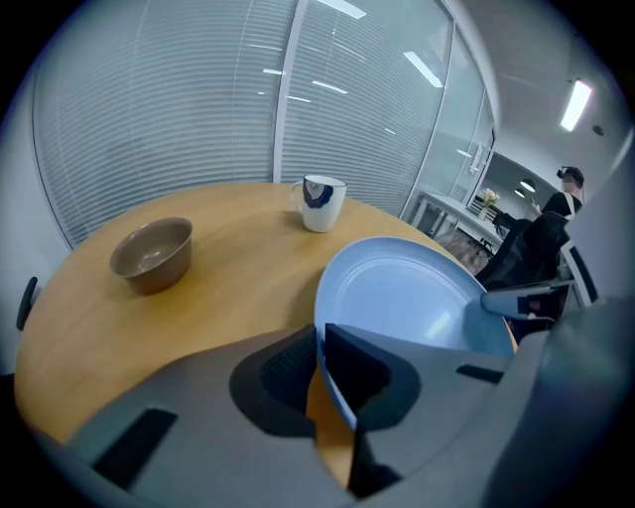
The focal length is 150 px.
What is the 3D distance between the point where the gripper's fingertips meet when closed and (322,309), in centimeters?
2.3

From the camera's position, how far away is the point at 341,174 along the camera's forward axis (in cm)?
69.3

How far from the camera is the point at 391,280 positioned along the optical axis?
0.18m

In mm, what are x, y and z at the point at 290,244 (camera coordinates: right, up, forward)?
(-45, 16, 241)

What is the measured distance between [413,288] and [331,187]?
0.19m

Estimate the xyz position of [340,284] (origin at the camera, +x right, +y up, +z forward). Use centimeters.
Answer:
(2.5, -3.2, 15.8)

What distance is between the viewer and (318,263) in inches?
8.58

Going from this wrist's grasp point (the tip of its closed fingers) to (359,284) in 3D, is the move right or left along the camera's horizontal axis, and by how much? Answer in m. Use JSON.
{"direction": "right", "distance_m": 0.041}

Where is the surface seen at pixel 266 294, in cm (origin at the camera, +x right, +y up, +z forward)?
(-5.9, -4.6, 16.4)

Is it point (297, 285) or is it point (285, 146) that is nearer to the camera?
point (297, 285)

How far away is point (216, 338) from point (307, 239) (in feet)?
0.64

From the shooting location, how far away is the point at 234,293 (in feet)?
0.51

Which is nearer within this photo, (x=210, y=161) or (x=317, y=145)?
(x=210, y=161)

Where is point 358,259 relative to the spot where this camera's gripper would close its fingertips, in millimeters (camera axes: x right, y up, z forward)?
(44, 47, 76)

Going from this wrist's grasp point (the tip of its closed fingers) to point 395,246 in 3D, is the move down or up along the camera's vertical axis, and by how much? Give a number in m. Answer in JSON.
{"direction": "up", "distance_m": 0.065}

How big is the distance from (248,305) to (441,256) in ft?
0.89

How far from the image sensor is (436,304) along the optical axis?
0.555 ft

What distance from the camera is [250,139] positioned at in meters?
0.43

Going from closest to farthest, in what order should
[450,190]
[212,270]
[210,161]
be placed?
1. [212,270]
2. [210,161]
3. [450,190]

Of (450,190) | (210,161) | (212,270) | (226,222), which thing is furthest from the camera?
(450,190)

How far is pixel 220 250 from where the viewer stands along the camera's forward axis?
0.670 ft

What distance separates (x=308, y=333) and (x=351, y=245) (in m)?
0.12

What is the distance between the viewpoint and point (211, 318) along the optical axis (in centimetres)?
12.7

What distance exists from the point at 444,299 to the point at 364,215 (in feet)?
0.93

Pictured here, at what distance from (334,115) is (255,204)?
52.7 cm

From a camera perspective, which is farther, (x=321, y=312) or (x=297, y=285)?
(x=297, y=285)

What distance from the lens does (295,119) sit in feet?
1.46
